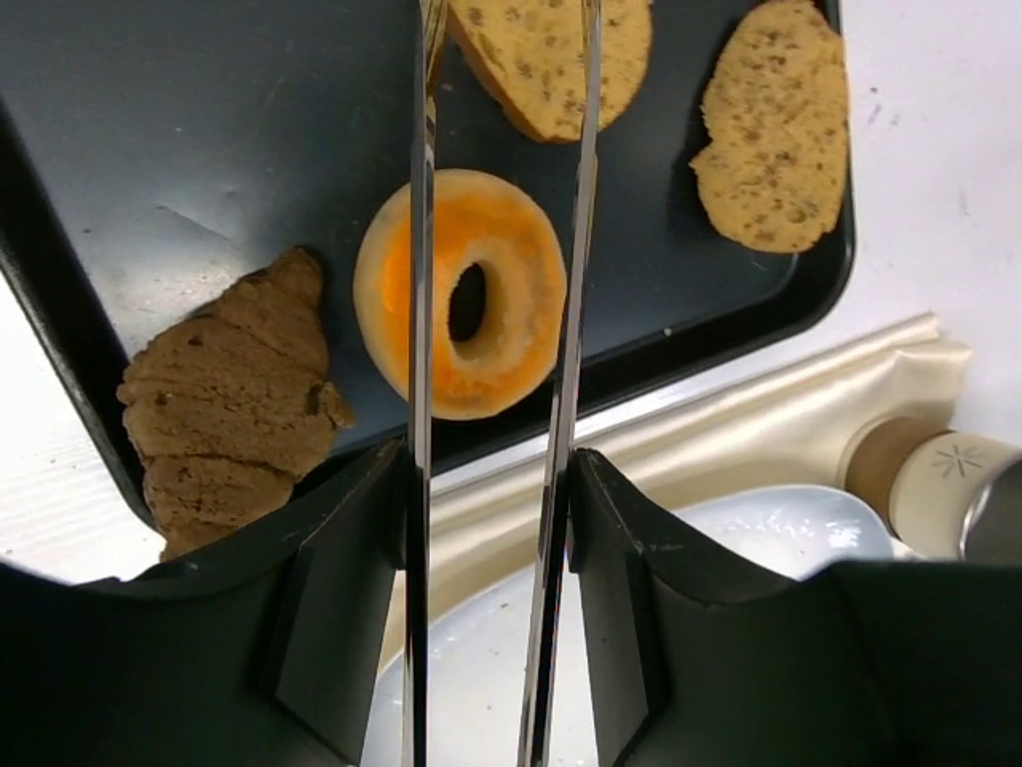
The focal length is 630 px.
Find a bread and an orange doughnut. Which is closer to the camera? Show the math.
Bread: pixel (772, 168), depth ~ 27.1 cm
Orange doughnut: pixel (487, 224), depth ~ 23.1 cm
Compare the depths: 23.1 < 27.1
Answer: orange doughnut
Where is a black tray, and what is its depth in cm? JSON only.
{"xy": [186, 139], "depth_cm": 22.5}
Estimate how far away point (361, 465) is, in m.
0.127
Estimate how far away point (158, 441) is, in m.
0.197
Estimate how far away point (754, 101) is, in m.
0.271
